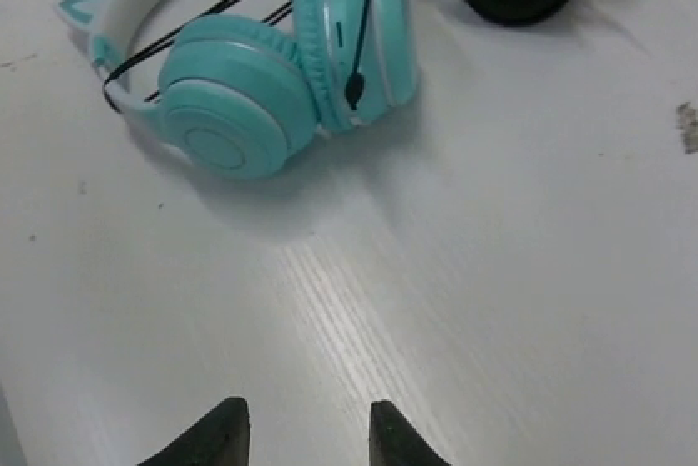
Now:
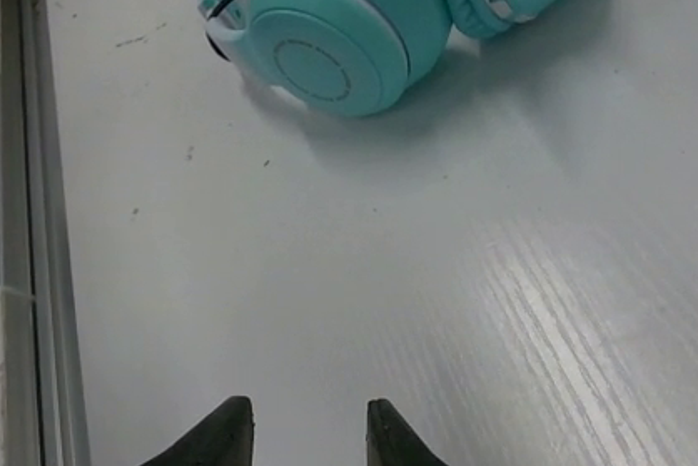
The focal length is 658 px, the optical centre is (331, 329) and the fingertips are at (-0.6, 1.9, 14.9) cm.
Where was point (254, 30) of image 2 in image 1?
[169, 117]
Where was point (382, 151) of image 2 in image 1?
[262, 206]
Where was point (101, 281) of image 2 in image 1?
[2, 299]
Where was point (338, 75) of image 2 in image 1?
[236, 154]
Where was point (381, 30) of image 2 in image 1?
[272, 129]
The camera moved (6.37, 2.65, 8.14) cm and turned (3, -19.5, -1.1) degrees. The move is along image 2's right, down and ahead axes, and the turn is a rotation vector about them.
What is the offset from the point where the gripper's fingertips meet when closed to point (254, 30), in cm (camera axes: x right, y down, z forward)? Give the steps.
Match in image 1: (169, 117)
Lens distortion: small
Without the rotation = (169, 117) rotated by (-3, 19.5, 1.1) degrees = (401, 158)
Disparity in x = 401 - 254 = 147 px
Pixels from centre = 401 - 331 = 70 px
Depth = (focal length * move right - pixels from centre * move ahead) / disparity = (658 * 6.37 - 70 * 8.14) / 147 = (4191.46 - 569.8) / 147 = 3621.66 / 147 = 24.6 cm
Right of the camera = (x - centre x) * depth / focal length = (254 - 331) * 24.6 / 658 = -2.9 cm
Down from the camera = (y - centre y) * depth / focal length = (30 - 329) * 24.6 / 658 = -11.2 cm
Offset = (right, down, depth) - fingertips = (-2.9, -11.2, 24.6) - (-0.6, 1.9, 14.9) = (-2.3, -13.1, 9.7) cm
Would the fingertips close on that exact spot? no
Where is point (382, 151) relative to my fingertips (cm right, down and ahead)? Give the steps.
Match in image 1: (262, 206)
Lens distortion: small
Without the rotation = (262, 206) rotated by (-3, 19.5, 1.1) degrees = (491, 240)
Disparity in x = 491 - 382 = 109 px
Pixels from centre = 491 - 331 = 160 px
Depth = (focal length * move right - pixels from centre * move ahead) / disparity = (658 * 6.37 - 160 * 8.14) / 109 = (4191.46 - 1302.4) / 109 = 2889.06 / 109 = 26.5 cm
Right of the camera = (x - centre x) * depth / focal length = (382 - 331) * 26.5 / 658 = 2.1 cm
Down from the camera = (y - centre y) * depth / focal length = (151 - 329) * 26.5 / 658 = -7.2 cm
Offset = (right, down, depth) - fingertips = (2.1, -7.2, 26.5) - (-0.6, 1.9, 14.9) = (2.7, -9.1, 11.6) cm
Would the fingertips close on that exact spot? no
